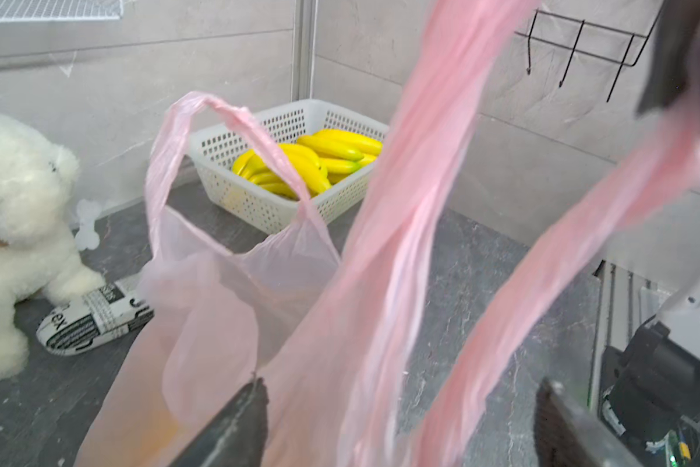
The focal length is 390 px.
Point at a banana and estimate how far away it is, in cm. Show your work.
Position in the image: (322, 146)
Opposite edges: (296, 141), (362, 154)
Span in pixels = sqrt((362 - 296)^2 + (154 - 141)^2) = 67 px
True span: about 12.6 cm
Depth = focal length * true span / span in pixels = 390 * 12.6 / 67 = 73.3 cm
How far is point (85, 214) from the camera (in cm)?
46.0
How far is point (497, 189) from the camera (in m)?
0.798
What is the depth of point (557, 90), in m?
0.684
